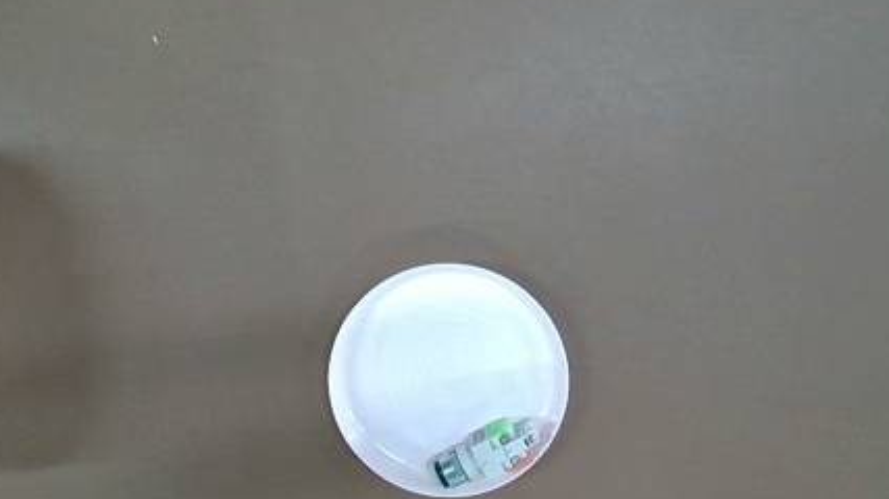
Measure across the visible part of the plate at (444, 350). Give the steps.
Actual size ≈ 18.4 cm
Opposite edges: (329, 380), (567, 380)
Size in the image = 567 - 329 = 238 px
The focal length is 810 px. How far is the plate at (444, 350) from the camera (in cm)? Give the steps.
Depth = focal length * actual size / size in the image = 810 * 18.4 / 238 = 62.6 cm
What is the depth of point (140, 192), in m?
0.62
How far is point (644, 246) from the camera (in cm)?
61.6
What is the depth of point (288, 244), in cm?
62.4
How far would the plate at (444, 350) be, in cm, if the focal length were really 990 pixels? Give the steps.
Depth = focal length * actual size / size in the image = 990 * 18.4 / 238 = 76.5 cm
